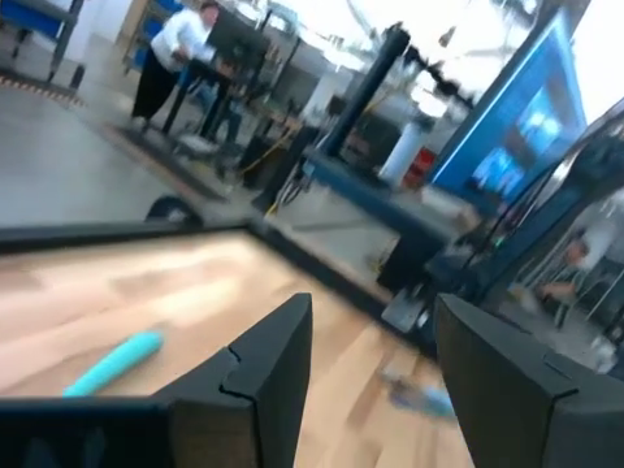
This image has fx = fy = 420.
the teal handle @ 112,362 alignment move from the tool axis (centimetres; use signs: + is right and down):
(-17, +13)
the teal handle @ 112,362 offset from fingertips along pointing direction (centimetres):
16
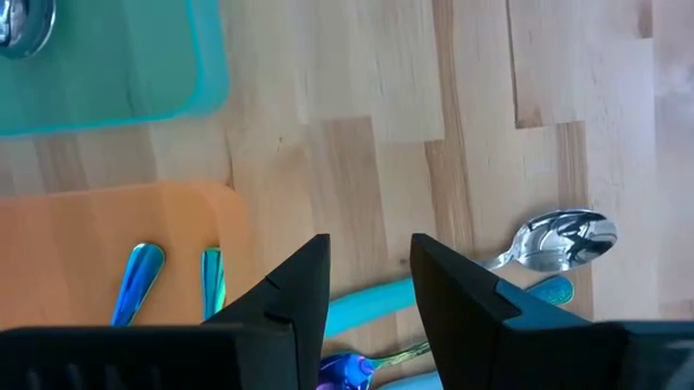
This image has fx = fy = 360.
the silver bowl @ 564,241 offset from fingertips along pointing direction (centimetres):
9
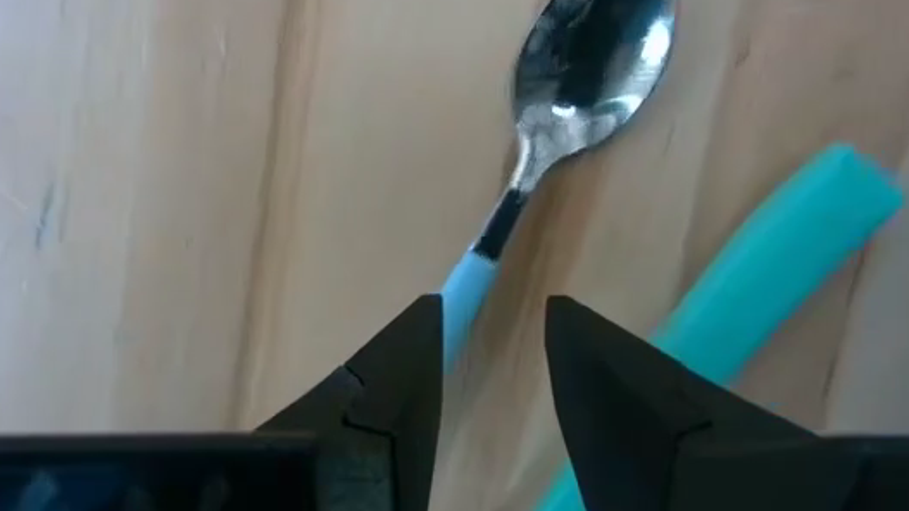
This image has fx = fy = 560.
the pale-blue-handled spoon @ 580,61 offset from fingertips along pointing direction (centimetres):
3
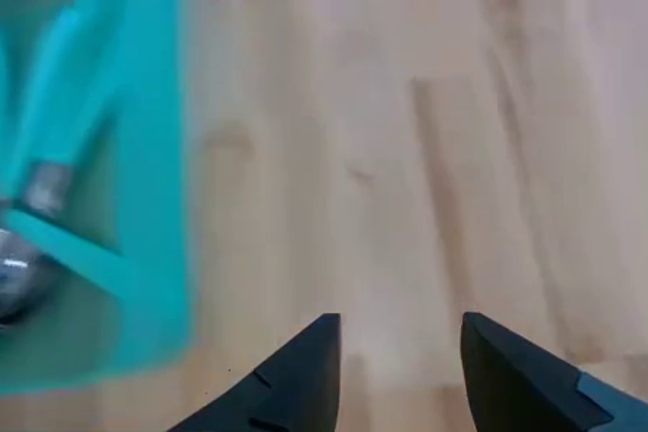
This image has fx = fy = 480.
the green tray @ 144,173 offset from fingertips along pointing direction (centimetres):
16
